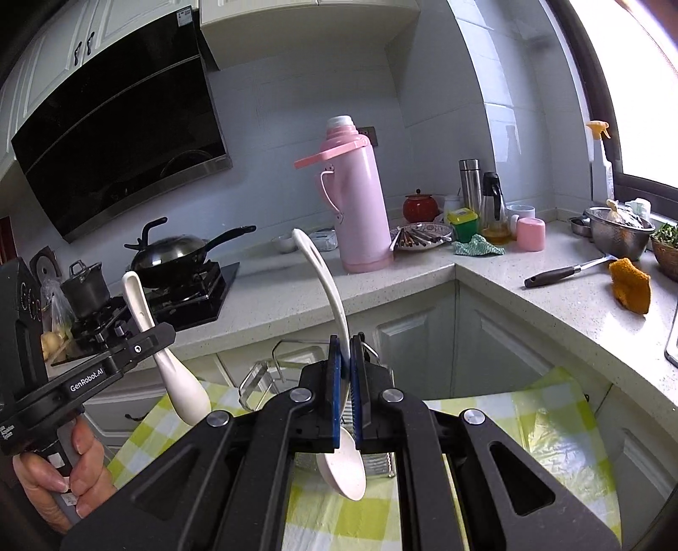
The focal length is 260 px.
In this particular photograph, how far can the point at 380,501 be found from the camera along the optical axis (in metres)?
0.226

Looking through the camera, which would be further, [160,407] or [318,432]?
[160,407]

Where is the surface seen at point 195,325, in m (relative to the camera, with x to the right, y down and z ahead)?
(-0.344, 0.108, 0.542)

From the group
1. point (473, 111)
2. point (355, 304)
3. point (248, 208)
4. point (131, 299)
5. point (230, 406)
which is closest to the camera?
point (131, 299)

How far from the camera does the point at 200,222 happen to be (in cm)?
94.7

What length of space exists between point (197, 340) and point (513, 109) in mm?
1065

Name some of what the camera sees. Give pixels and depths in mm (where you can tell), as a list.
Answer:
- white spoon [326, 288]
- steel bowl [618, 231]
- wire utensil rack [271, 377]
- range hood [118, 153]
- pink cup [530, 234]: 513 mm
- knife [563, 274]: 363 mm

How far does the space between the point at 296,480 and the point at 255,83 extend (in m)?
1.221

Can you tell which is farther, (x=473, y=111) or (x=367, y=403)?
(x=473, y=111)

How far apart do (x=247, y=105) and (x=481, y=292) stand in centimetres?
103.9

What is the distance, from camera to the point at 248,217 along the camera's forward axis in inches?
39.04

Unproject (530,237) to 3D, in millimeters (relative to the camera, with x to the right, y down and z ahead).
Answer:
(467, -104, 516)

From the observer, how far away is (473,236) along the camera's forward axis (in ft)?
1.990

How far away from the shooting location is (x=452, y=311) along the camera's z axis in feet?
2.088

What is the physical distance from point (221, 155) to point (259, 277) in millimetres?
468

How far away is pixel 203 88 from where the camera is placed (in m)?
0.571

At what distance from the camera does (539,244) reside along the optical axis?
0.507 meters

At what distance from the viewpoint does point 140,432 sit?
1.147 ft
